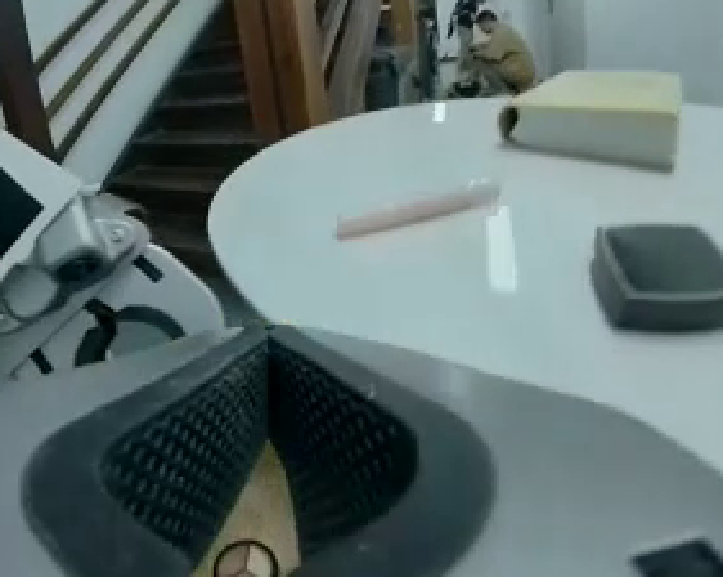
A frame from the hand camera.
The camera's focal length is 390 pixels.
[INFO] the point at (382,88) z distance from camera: 2.0 m
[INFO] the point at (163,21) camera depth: 1.9 m
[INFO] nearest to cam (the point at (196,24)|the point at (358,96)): the point at (358,96)
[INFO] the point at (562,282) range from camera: 0.2 m
